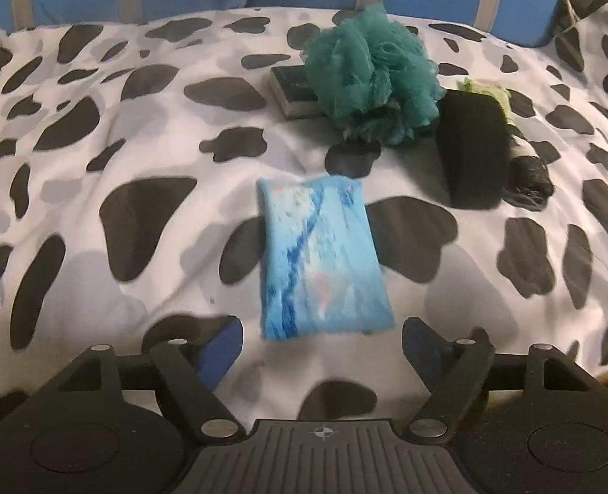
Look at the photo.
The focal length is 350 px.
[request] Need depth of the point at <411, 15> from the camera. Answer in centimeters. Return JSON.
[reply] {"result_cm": 48}
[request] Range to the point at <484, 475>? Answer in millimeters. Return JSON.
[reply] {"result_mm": 44}
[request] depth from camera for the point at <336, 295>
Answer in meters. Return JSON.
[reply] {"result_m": 0.21}
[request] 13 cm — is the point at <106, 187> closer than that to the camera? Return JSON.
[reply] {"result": false}
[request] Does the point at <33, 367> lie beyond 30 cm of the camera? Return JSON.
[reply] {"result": false}
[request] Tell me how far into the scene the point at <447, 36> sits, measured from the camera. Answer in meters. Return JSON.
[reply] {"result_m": 0.44}
